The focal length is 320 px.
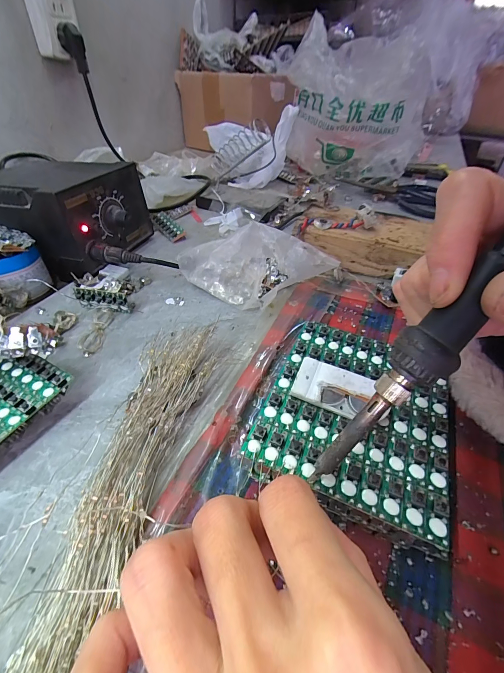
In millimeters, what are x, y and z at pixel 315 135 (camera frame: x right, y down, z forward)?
(101, -321, 505)

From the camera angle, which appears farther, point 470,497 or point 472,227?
point 470,497

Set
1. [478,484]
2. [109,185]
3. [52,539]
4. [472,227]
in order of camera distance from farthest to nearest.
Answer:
1. [109,185]
2. [478,484]
3. [52,539]
4. [472,227]

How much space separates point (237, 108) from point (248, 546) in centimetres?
76.9

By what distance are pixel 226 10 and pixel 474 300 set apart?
37.21 inches

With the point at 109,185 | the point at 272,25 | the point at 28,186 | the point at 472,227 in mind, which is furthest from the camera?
the point at 272,25

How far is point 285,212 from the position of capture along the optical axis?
45.7 cm

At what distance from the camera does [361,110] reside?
46.4 cm

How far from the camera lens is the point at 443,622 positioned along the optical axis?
134 mm

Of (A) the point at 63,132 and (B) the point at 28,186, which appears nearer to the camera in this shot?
(B) the point at 28,186

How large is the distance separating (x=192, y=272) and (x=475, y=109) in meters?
1.462

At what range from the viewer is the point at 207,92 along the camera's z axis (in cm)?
64.9

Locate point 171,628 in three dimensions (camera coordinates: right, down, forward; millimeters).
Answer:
(-18, 66, 72)

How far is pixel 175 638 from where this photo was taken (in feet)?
0.232

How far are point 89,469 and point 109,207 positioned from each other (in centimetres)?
25.1

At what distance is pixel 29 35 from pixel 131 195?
297 millimetres

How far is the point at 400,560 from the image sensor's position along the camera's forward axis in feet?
0.488

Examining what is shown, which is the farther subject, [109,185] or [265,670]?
[109,185]

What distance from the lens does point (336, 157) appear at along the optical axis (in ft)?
1.721

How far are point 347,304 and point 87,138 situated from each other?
1.734 ft

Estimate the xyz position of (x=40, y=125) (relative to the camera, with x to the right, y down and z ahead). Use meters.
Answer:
(-0.308, -0.307, 0.459)

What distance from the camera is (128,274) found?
321 mm

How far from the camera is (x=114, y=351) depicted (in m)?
0.245
